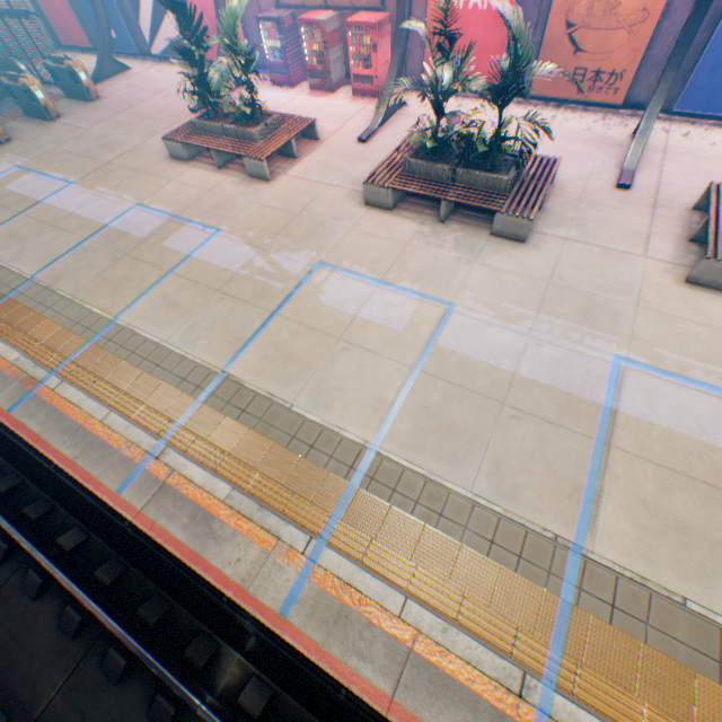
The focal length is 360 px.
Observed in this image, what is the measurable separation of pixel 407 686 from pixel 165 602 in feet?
12.7

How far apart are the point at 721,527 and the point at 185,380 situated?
7990 millimetres

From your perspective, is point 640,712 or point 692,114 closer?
point 640,712

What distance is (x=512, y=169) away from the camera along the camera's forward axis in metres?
7.82

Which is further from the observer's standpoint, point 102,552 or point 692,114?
point 692,114

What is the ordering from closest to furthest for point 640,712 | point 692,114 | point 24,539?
point 640,712
point 24,539
point 692,114

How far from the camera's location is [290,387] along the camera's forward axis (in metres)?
6.12

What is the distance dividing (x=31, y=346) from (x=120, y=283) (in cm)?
207

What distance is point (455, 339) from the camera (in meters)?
6.44

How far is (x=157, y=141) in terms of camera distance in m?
12.3

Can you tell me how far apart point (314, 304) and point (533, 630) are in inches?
235

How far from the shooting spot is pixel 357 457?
5355mm

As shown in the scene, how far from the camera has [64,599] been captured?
5.68 meters

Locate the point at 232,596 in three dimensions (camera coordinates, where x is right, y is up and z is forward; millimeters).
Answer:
(-1585, -2912, 4469)

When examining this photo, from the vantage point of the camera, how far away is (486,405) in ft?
18.5

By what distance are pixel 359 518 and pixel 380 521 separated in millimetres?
290

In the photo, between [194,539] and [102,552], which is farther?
[102,552]

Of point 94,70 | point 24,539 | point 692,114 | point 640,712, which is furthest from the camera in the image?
point 94,70

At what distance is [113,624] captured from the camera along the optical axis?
512cm

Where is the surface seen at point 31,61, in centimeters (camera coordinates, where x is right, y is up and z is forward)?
(-1455, 1320, 1591)

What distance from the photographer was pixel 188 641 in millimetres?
5242

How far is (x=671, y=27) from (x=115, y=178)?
51.3 ft

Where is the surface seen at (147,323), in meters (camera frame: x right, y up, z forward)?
(-4.31, 0.76, 7.29)
